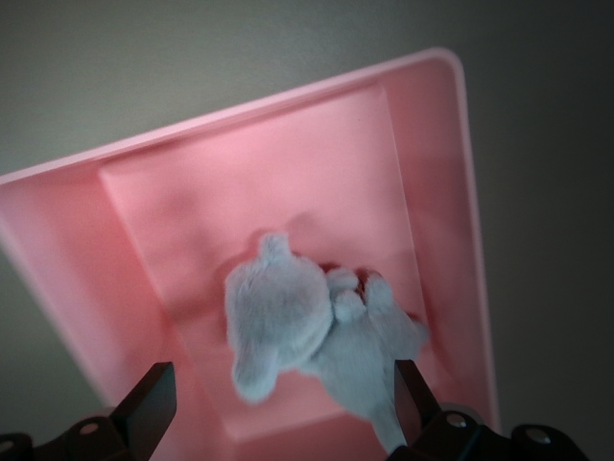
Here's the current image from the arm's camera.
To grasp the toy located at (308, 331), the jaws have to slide right.
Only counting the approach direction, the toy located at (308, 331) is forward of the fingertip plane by 4 inches.
